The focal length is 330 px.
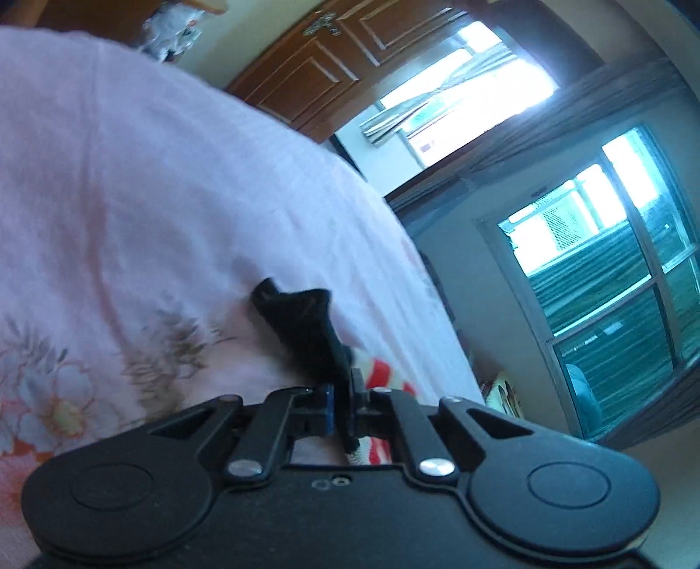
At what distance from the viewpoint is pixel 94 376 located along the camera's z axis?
0.284ft

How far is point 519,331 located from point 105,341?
1971mm

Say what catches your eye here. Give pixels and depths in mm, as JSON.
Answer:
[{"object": "brown wooden door", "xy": [333, 66], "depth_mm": 1562}]

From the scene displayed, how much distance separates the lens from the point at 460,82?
282.2 cm

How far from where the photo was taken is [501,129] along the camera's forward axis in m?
1.44

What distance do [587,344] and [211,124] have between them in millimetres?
2900

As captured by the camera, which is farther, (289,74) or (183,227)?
(289,74)

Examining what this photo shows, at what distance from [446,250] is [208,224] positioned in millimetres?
1797

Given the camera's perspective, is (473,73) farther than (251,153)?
Yes

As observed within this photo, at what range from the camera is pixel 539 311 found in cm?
166.9

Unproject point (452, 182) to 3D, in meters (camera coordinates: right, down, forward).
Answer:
(0.605, -0.626, 1.604)

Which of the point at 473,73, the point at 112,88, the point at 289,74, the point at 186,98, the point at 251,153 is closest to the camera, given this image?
the point at 112,88

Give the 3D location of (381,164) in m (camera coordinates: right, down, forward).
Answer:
(0.444, -1.437, 3.281)

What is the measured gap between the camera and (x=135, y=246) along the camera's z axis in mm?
122

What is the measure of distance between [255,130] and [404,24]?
1.89 m

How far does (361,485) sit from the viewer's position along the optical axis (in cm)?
5.7

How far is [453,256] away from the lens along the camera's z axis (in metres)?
1.80

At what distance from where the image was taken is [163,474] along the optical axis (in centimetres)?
5.3
